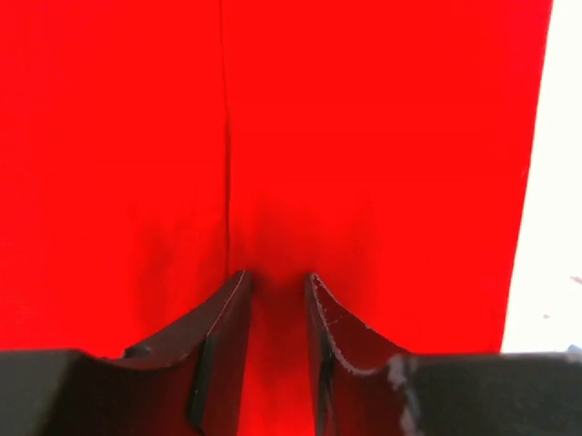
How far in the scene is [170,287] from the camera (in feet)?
0.485

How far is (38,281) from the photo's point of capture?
14.6 centimetres

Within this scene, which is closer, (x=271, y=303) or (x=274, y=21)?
(x=274, y=21)

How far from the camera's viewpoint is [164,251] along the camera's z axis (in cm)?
14.5

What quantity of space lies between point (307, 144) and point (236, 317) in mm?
73

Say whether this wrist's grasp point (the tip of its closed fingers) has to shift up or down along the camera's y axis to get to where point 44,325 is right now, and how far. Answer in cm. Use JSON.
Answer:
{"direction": "down", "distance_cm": 2.0}

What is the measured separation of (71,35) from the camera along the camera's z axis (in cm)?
13.1

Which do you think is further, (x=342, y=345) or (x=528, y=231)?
(x=528, y=231)

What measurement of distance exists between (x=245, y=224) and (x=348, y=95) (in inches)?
2.62

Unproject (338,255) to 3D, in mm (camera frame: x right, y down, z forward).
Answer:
(18, 15, 150)

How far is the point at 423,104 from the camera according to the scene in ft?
0.463

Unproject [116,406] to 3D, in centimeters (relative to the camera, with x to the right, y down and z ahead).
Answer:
(-2.2, 2.2, 4.2)

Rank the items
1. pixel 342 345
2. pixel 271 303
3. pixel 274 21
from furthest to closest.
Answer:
pixel 271 303, pixel 274 21, pixel 342 345

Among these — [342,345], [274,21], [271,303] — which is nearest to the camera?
[342,345]

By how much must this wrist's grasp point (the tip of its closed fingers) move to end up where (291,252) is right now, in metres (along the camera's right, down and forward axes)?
(0.006, -0.011, 0.001)

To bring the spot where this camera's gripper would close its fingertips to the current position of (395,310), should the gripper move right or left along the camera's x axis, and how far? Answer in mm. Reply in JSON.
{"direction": "right", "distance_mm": 51}

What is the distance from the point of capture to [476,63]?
0.138 metres

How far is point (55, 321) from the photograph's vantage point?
148 mm

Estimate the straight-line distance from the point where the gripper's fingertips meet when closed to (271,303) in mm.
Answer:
13

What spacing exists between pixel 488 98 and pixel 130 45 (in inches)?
5.52

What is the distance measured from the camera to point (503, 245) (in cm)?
14.8

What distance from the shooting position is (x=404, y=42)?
0.137 meters

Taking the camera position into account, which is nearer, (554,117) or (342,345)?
(342,345)

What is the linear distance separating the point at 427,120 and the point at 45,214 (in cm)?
15.9

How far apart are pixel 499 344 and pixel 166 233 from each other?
0.149 metres

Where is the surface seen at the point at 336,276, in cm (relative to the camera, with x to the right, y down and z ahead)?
(1.7, 2.4, 15.1)
